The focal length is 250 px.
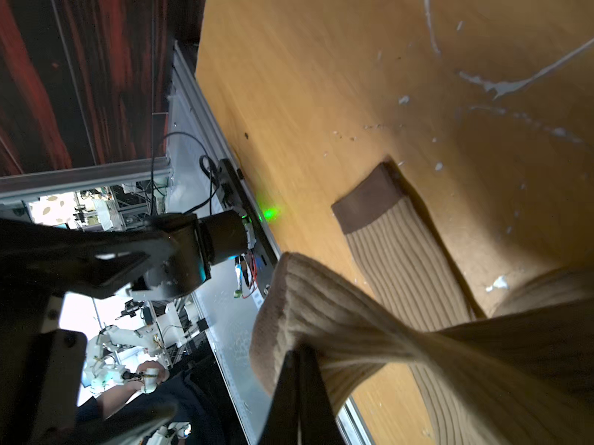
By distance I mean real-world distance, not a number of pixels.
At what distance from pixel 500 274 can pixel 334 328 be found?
0.379 ft

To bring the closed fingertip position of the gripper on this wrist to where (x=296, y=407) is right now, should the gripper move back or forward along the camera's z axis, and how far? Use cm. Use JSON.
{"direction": "back", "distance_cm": 2.8}

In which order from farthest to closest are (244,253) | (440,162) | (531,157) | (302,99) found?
1. (244,253)
2. (302,99)
3. (440,162)
4. (531,157)

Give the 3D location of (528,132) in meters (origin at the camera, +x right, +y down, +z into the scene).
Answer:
(0.109, -0.039, 0.121)

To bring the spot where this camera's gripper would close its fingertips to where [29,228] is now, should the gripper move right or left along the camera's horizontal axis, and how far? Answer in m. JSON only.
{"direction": "left", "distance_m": 0.098}

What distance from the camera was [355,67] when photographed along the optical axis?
0.575 ft

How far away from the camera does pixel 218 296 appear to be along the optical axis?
0.53m

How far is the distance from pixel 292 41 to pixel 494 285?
0.727 ft

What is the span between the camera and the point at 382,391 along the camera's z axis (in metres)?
0.23

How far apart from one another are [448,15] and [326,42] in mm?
84

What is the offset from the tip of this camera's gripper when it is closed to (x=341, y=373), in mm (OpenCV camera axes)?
(19, 3, -1)

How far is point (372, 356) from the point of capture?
0.280 ft

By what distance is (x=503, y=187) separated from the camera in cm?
13.3

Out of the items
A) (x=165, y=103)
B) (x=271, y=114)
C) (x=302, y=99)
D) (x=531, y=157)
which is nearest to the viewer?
(x=531, y=157)

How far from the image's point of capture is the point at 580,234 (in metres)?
0.12

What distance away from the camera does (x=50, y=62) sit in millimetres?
329

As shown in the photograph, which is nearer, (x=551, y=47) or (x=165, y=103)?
(x=551, y=47)

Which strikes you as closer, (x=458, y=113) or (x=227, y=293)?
(x=458, y=113)

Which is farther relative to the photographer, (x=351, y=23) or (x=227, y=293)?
(x=227, y=293)

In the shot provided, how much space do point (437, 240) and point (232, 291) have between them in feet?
1.23

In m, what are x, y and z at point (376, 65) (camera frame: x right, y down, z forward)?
(0.052, -0.096, 0.165)

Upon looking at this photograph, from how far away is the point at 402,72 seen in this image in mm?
154

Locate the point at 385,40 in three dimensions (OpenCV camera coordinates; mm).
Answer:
(55, -106, 157)

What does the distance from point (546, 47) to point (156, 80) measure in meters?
0.49

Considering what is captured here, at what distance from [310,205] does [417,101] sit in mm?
122

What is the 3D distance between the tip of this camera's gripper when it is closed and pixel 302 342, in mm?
12

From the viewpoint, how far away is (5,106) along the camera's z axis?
350 millimetres
